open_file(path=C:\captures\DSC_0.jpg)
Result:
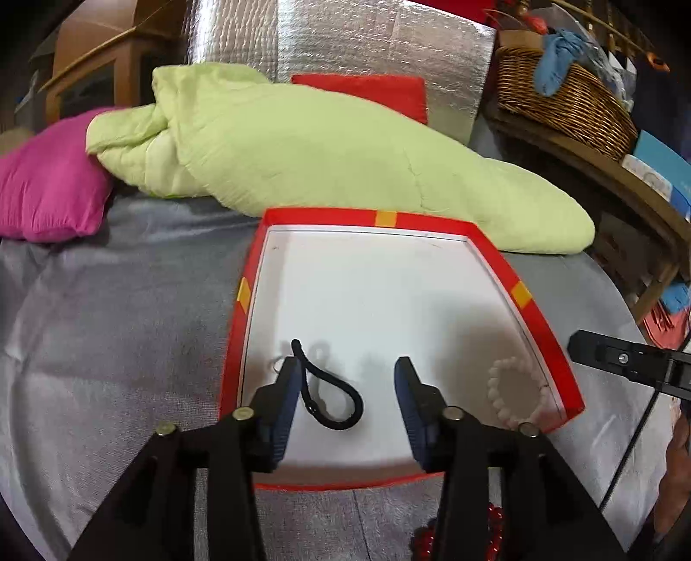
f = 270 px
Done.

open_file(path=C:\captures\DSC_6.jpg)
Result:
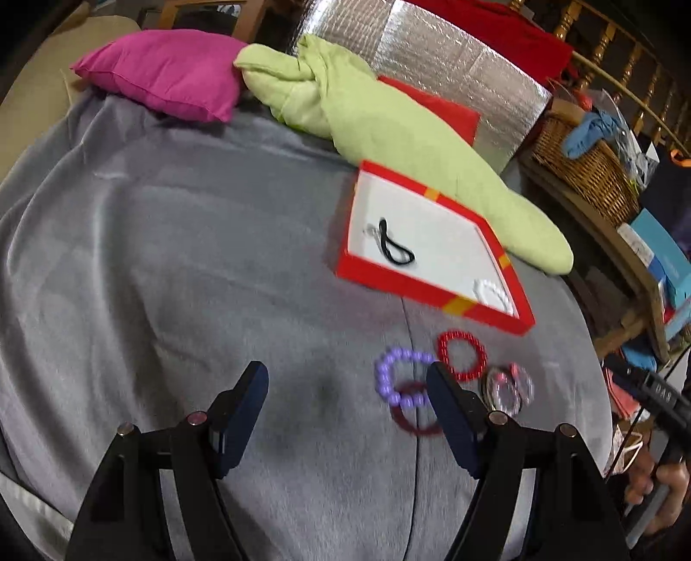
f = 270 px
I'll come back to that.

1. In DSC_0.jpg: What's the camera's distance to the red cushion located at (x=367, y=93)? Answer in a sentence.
It's roughly 60.8cm from the lens.
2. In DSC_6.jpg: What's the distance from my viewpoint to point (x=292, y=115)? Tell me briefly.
Looks like 37.5cm.
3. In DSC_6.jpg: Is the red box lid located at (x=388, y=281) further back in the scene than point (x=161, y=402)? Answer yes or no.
yes
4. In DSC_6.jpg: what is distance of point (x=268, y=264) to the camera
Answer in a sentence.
It's 22.7cm away.
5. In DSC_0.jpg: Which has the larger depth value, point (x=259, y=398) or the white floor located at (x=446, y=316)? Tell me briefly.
Looks like the white floor located at (x=446, y=316).
